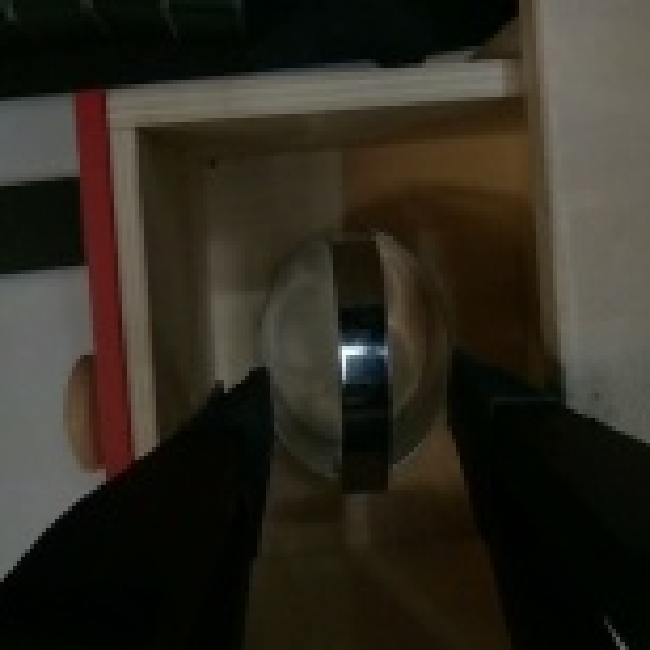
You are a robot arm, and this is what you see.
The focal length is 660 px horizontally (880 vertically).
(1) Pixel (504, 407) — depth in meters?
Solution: I'd estimate 0.11 meters.
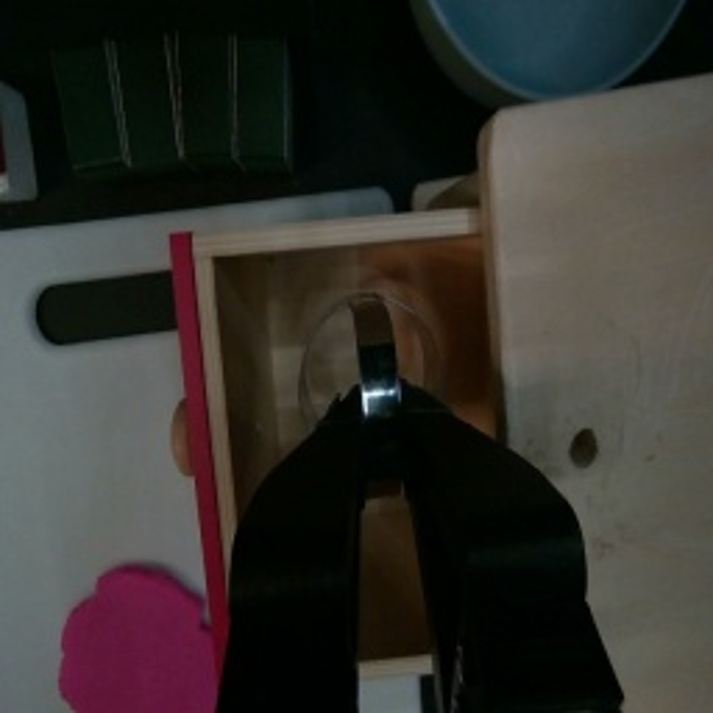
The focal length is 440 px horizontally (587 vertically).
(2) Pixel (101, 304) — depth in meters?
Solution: I'd estimate 0.22 meters.
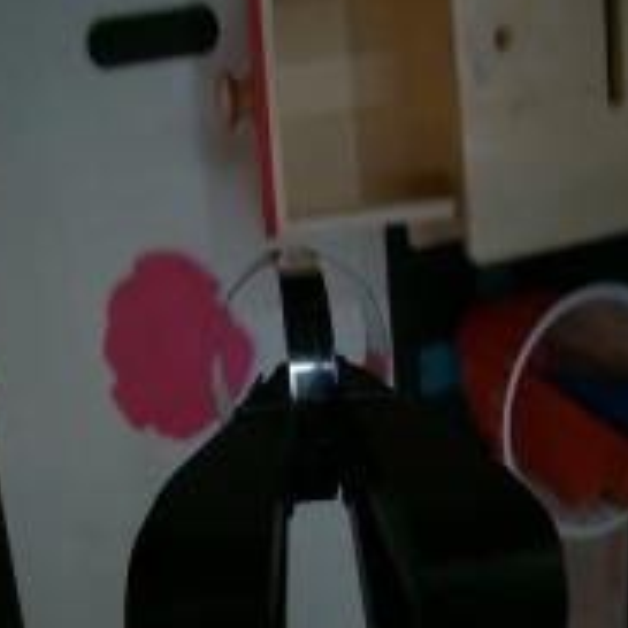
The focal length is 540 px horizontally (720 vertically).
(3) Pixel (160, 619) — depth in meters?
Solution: I'd estimate 0.07 meters.
